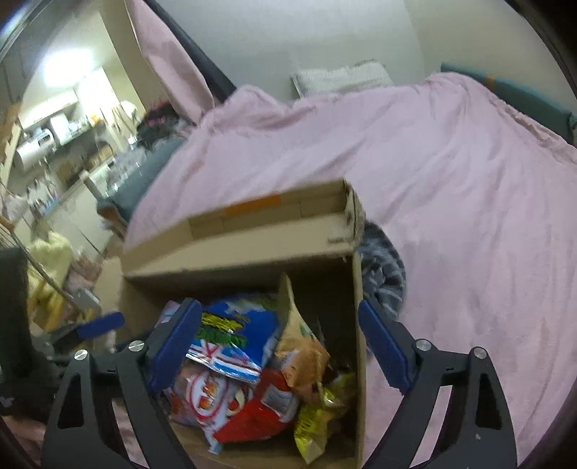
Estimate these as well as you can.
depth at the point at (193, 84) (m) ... 0.816
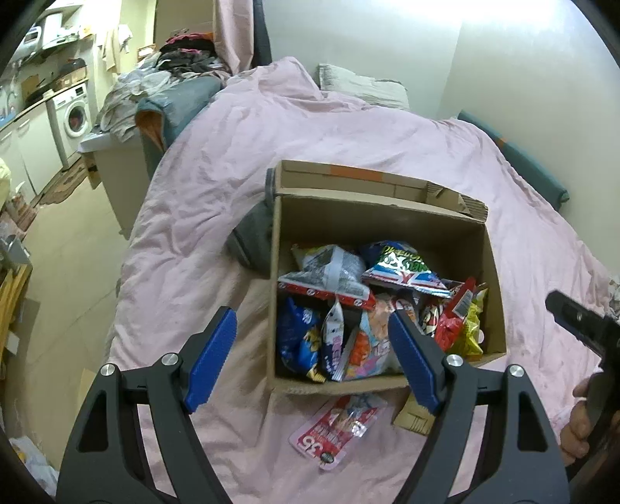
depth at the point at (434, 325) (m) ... 0.225
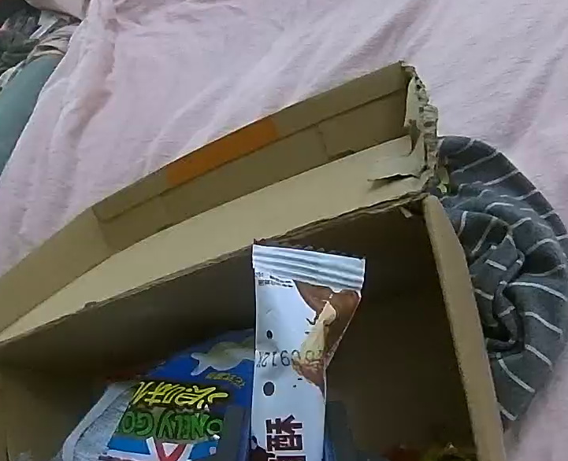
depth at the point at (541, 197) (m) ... 0.264
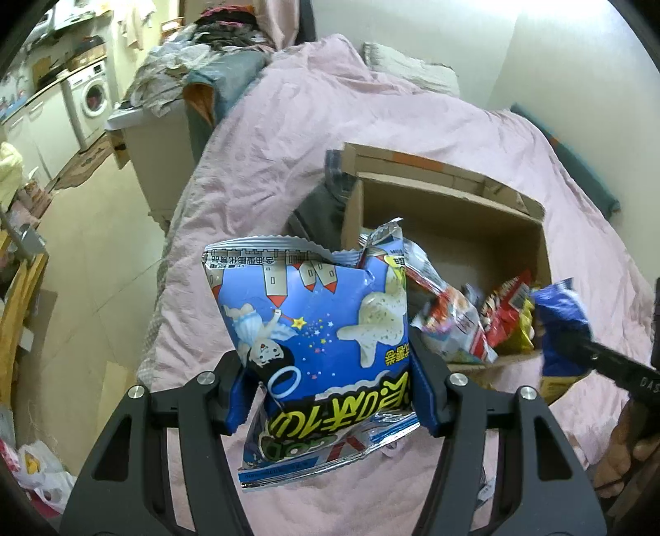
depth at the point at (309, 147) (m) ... 0.487
